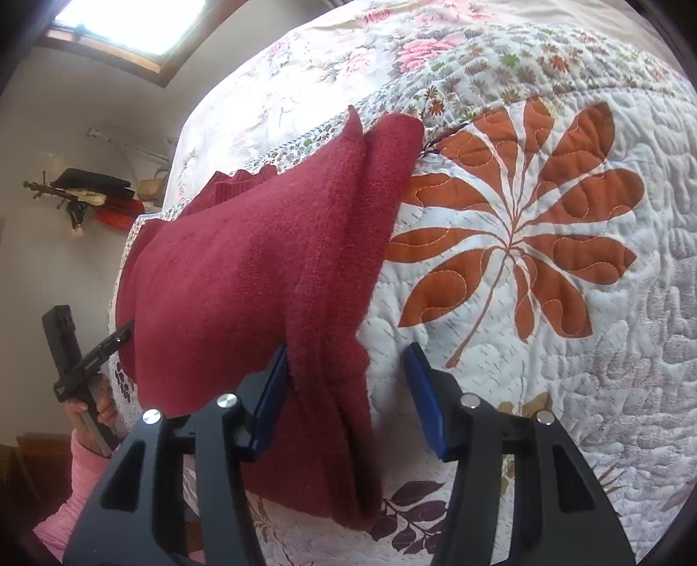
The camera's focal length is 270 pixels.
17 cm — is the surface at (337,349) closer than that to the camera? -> Yes
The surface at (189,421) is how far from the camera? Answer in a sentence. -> The image puts the surface at (189,421) at a depth of 6.7 cm.
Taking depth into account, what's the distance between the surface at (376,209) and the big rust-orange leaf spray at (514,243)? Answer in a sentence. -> distance from the surface at (376,209) to the big rust-orange leaf spray at (514,243) is roughly 6.7 cm
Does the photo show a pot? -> No
